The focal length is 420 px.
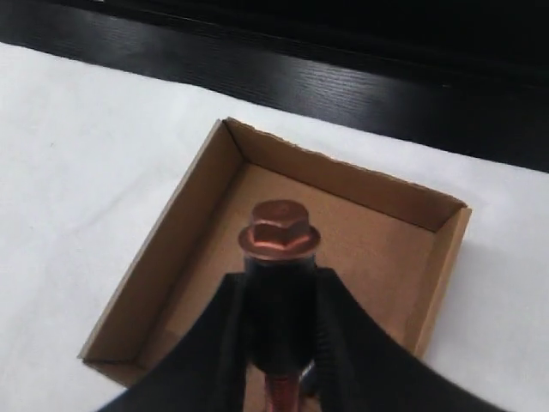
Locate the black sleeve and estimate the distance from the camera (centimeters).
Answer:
(279, 270), 9.6 centimeters

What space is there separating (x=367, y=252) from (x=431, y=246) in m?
0.040

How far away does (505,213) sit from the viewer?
10.76 inches

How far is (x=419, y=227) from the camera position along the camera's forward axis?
0.272 metres

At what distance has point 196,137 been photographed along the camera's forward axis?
31.8 cm

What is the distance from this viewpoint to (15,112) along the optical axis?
345 millimetres

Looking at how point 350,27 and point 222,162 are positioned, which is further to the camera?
point 350,27

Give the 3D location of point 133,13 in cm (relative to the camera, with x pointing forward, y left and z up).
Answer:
(39.0, 13.1, 16.0)

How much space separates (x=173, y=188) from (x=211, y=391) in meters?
0.239

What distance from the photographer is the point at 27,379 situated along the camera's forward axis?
25.4 centimetres

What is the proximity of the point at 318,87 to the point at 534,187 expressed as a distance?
0.542 ft

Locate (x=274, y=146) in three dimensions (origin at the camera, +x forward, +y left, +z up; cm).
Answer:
(26.0, 0.1, 2.6)

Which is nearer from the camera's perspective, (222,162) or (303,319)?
(303,319)

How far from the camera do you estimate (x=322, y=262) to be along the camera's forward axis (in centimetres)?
26.7

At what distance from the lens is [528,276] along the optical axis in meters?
0.256

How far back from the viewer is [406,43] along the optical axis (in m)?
0.345

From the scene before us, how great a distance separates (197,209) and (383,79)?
17.6 centimetres

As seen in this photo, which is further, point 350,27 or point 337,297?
point 350,27
